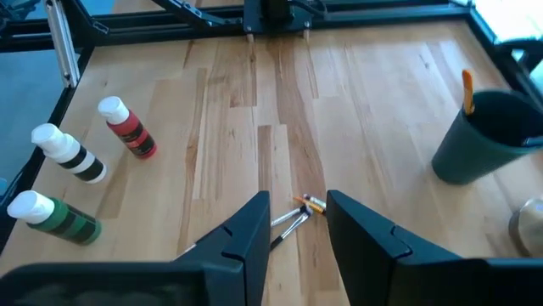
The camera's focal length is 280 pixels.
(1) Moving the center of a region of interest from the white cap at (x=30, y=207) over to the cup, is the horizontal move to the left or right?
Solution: right
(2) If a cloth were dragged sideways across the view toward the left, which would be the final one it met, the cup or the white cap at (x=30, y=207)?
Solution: the white cap
